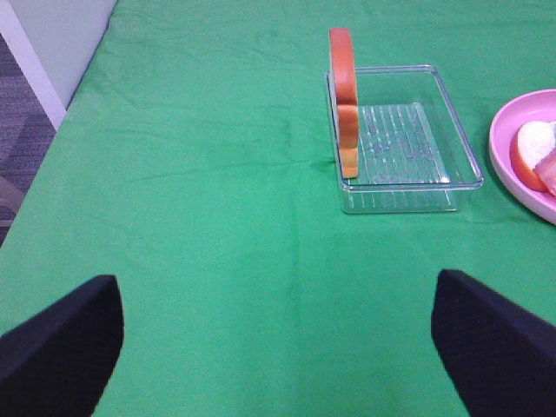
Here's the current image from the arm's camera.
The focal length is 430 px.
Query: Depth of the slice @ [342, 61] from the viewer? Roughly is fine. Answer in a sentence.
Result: In camera coordinates, the slice @ [342, 61] has a depth of 40 cm.
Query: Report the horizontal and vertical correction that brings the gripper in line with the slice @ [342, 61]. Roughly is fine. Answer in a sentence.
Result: To line the gripper up with the slice @ [342, 61], it should move 7 cm to the right and 4 cm up.
